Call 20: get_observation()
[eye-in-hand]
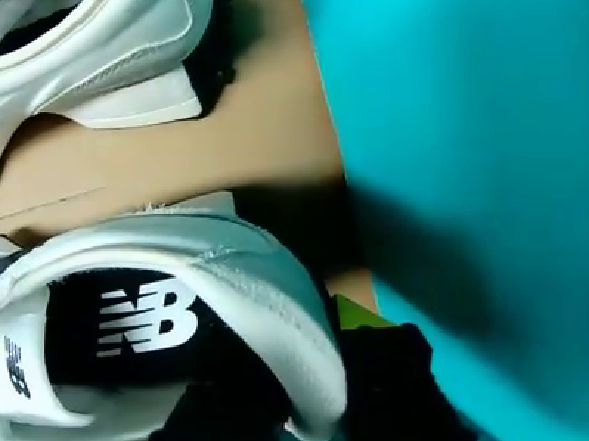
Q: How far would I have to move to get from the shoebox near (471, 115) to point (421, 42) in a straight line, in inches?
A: 1.1 inches
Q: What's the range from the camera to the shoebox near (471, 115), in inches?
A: 2.7 inches
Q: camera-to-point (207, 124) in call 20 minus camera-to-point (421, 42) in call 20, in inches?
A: 3.3 inches
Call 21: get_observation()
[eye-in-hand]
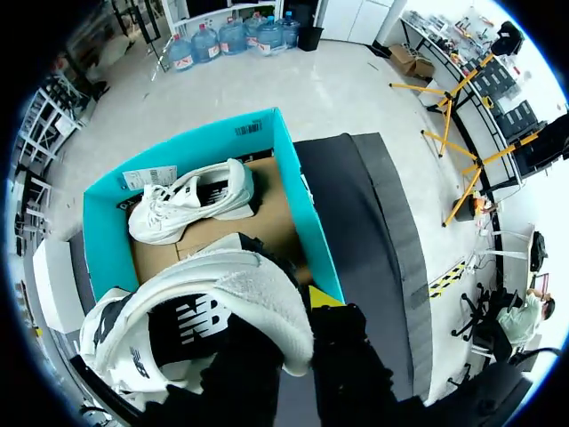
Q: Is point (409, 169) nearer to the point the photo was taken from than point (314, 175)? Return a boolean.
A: false
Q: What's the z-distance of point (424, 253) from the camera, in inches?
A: 48.1 inches
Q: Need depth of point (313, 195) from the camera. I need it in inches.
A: 15.1 inches
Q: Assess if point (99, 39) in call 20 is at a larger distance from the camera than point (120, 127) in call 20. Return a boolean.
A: false
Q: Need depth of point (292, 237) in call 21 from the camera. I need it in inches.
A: 13.8 inches
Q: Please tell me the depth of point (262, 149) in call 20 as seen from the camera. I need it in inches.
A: 6.4 inches
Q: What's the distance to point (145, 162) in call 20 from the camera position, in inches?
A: 6.1 inches
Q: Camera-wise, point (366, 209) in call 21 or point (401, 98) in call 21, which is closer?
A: point (366, 209) in call 21
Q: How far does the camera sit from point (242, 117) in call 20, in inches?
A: 6.3 inches
